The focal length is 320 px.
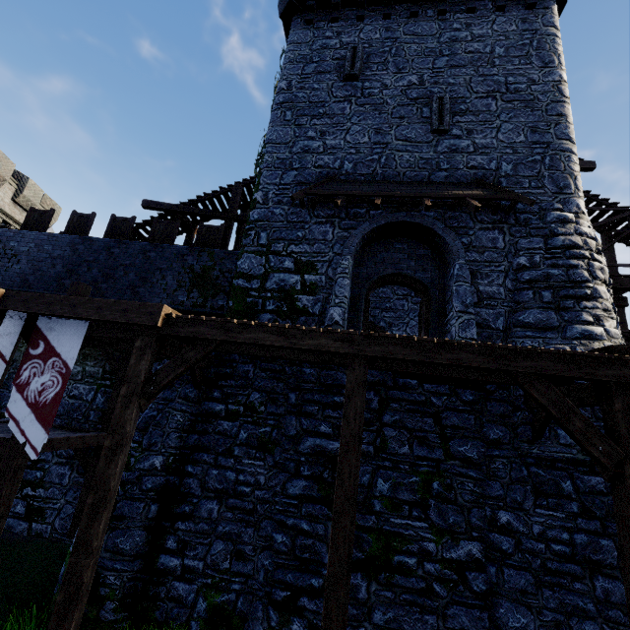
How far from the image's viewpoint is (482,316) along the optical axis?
26.6ft

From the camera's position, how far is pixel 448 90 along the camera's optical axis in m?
10.6

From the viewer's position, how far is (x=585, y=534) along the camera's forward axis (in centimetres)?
583

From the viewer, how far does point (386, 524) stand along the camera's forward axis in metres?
6.29

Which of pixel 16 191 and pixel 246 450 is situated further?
pixel 16 191

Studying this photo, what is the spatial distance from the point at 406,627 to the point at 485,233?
9.01 meters

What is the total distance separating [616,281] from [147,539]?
13849 mm

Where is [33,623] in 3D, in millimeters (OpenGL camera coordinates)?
(-5210, -5721, -5840)

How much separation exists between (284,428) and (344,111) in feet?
34.3

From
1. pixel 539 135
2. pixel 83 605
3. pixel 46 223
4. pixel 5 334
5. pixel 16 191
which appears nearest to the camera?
pixel 83 605

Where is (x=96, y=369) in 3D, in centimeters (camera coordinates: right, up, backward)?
(-794, -199, -1148)

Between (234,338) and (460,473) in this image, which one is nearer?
(234,338)

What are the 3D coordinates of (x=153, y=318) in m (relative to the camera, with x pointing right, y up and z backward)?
(-3.04, -0.06, -5.91)

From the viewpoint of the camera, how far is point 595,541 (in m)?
5.75

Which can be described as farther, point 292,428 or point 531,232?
point 531,232

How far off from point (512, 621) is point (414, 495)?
91.4 inches

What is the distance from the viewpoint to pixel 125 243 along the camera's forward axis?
40.8 ft

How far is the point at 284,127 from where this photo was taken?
11.0m

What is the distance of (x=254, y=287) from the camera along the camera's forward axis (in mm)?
9234

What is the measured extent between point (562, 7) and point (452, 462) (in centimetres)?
1659

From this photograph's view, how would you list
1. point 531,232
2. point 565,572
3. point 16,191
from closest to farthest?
point 565,572
point 531,232
point 16,191

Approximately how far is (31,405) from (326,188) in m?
8.68

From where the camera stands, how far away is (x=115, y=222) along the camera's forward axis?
548 inches
